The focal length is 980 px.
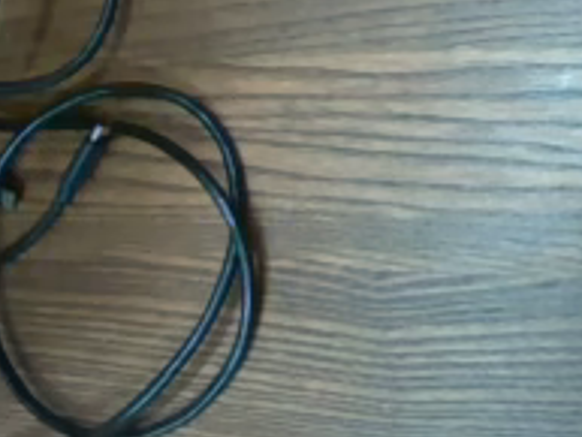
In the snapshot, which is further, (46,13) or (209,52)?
(46,13)

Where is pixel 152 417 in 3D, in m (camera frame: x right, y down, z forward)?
(-0.049, 0.071, 0.373)

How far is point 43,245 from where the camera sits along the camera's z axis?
387mm

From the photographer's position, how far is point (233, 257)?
35.0cm

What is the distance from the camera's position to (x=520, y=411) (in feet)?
1.03

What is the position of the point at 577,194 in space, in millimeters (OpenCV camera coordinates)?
(89, -7, 299)

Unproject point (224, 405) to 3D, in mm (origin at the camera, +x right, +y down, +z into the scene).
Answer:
(-22, 64, 359)

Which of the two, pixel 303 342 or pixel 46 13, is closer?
pixel 303 342

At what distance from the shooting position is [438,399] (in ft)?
1.07

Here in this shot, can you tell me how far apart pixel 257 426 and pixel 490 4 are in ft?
0.54

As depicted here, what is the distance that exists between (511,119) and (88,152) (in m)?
0.16

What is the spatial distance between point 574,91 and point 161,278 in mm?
163

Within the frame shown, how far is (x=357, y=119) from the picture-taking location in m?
0.33

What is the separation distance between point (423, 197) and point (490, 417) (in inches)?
2.87

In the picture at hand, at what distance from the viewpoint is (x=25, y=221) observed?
38.9cm

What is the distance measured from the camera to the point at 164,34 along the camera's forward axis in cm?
35.7

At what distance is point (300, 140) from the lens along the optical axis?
33.8 centimetres

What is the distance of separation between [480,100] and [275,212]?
0.08 metres

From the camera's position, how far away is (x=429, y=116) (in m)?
0.32

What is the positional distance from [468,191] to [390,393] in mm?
73
